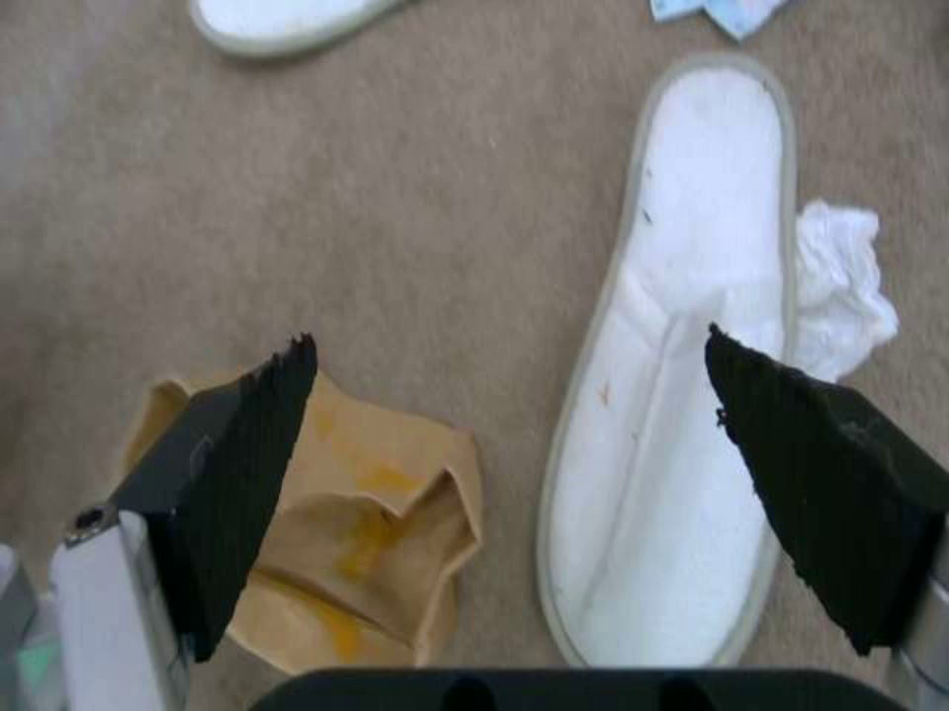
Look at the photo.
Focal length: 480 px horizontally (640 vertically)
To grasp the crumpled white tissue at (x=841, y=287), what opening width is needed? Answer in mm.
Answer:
41 mm.
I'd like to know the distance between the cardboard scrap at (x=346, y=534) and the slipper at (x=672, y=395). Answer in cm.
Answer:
17.6 cm.
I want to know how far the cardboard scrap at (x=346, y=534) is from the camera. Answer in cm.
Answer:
25.7 cm.
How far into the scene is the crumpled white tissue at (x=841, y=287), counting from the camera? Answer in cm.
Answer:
24.4 cm.
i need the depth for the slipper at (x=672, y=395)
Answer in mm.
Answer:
227 mm.
